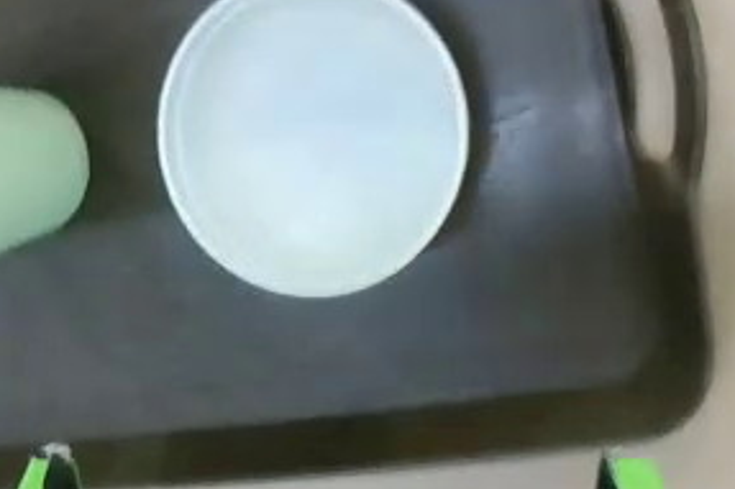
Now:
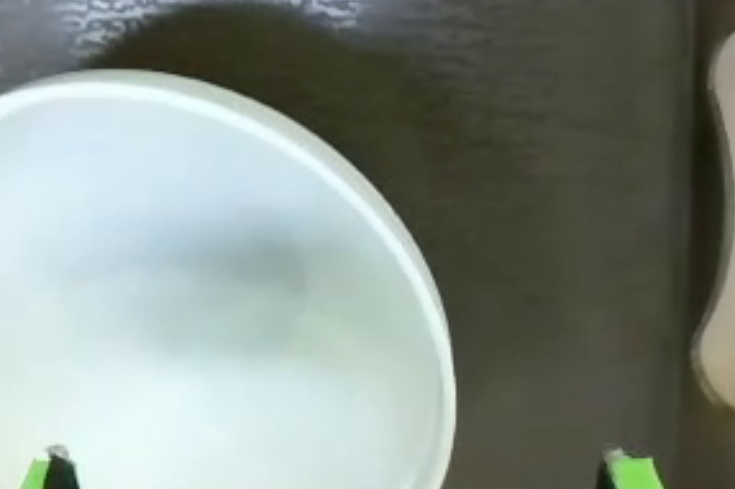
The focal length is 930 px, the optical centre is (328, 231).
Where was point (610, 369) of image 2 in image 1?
[586, 157]
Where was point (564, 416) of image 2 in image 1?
[565, 193]
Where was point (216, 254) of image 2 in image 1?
[351, 105]
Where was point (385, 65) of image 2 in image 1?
out of view
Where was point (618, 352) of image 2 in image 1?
[588, 144]
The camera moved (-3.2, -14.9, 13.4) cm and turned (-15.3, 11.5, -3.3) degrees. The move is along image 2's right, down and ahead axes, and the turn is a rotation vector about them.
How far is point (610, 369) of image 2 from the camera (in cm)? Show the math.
In image 1: (586, 157)
Lens distortion: too large to triangulate
Depth ≈ 20.7 cm
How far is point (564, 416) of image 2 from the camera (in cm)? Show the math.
In image 1: (565, 193)
Lens distortion: too large to triangulate
Depth ≈ 21.4 cm
